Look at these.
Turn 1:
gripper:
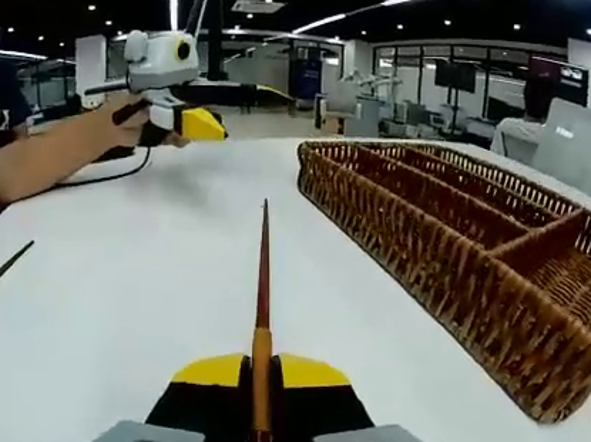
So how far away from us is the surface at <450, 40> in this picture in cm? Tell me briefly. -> Somewhere near 456.1 cm.
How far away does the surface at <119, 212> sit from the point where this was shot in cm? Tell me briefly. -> Approximately 27.0 cm.
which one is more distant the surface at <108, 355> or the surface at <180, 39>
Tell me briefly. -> Probably the surface at <180, 39>.
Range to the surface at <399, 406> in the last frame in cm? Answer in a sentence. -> The depth is 11.1 cm.
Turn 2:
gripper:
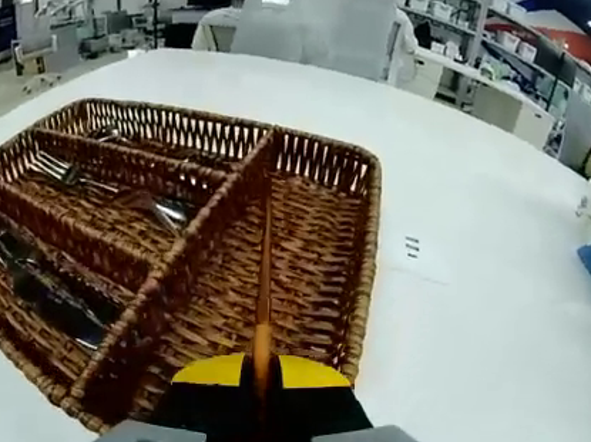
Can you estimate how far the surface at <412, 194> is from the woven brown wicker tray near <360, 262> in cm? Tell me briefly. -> Somewhere around 18.2 cm.
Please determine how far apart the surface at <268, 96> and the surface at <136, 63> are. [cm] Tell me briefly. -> Roughly 41.0 cm in a straight line.
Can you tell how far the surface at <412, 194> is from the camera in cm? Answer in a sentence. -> I'd say 31.0 cm.
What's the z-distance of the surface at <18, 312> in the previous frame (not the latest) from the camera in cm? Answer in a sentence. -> Its depth is about 12.5 cm.
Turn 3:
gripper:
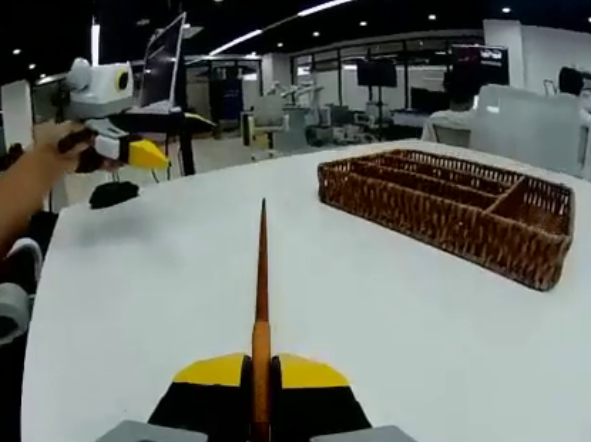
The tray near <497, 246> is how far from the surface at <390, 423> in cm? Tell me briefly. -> About 19.7 cm, straight-line.
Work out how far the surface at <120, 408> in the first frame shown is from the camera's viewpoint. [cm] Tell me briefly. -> Maybe 9.4 cm.
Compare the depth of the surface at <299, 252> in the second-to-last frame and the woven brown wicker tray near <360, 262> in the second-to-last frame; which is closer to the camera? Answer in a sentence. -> It's the woven brown wicker tray near <360, 262> in the second-to-last frame.
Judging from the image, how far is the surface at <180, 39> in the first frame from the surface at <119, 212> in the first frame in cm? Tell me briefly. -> Around 20.4 cm.
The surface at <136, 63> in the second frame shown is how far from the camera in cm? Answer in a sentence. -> The camera is 59.6 cm from the surface at <136, 63> in the second frame shown.
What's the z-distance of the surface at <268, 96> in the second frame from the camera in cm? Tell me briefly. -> About 46.9 cm from the camera.
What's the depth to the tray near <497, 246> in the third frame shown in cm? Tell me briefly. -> 23.9 cm or so.
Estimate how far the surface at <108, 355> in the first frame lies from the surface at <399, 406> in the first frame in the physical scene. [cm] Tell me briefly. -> Straight line: 14.1 cm.
